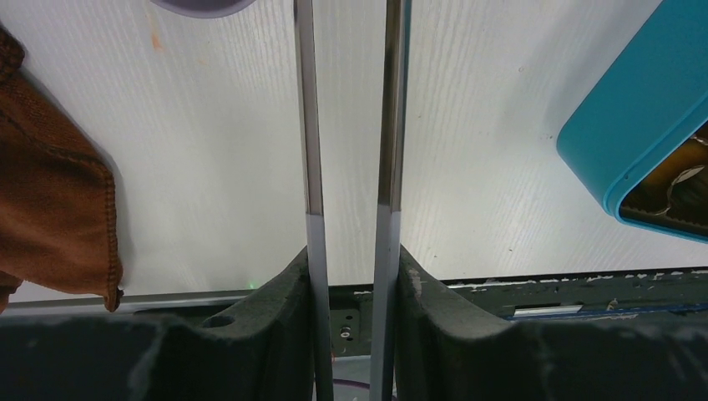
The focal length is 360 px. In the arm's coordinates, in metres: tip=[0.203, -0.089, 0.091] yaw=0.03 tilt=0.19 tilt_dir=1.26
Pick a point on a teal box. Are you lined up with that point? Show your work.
Teal box: at (642, 110)
Where the gripper would land: (346, 141)
Error right in the image ~ 0.140 m
Error up in the image ~ 0.034 m
Image right, in the arm's axes = (cos(yaw), sin(yaw)) = (cos(0.03), sin(0.03)) = (1.000, 0.030)
Image up, in the arm's axes = (-sin(yaw), cos(yaw)) = (-0.030, 1.000)
Move = error right * image right + error up * image up = 0.140 * (1.000, 0.030) + 0.034 * (-0.030, 1.000) = (0.139, 0.038) m
New position = tip + move = (0.203, -0.089) + (0.139, 0.038) = (0.342, -0.051) m
Distance to move = sqrt(0.139**2 + 0.038**2) = 0.144 m
Lined up (within 0.02 m)? 0.144 >= 0.02, so no
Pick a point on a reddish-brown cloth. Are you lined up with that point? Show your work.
Reddish-brown cloth: at (58, 188)
Where the gripper would land: (346, 141)
Error right in the image ~ -0.160 m
Error up in the image ~ -0.009 m
Image right, in the arm's axes = (cos(yaw), sin(yaw)) = (cos(0.03), sin(0.03)) = (1.000, 0.030)
Image up, in the arm's axes = (-sin(yaw), cos(yaw)) = (-0.030, 1.000)
Move = error right * image right + error up * image up = -0.160 * (1.000, 0.030) + (-0.009) * (-0.030, 1.000) = (-0.160, -0.014) m
New position = tip + move = (0.203, -0.089) + (-0.160, -0.014) = (0.043, -0.103) m
Distance to move = sqrt((-0.160)**2 + (-0.014)**2) = 0.161 m
Lined up (within 0.02 m)? 0.161 >= 0.02, so no
